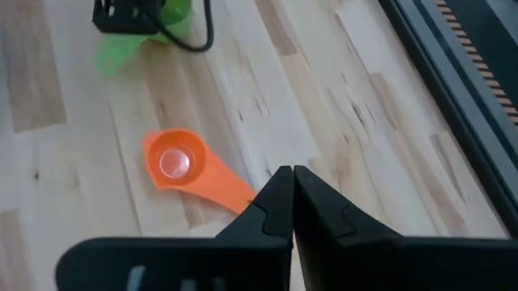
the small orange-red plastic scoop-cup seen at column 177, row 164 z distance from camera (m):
0.311
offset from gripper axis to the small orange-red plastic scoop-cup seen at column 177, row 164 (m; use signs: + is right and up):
-0.104, -0.088
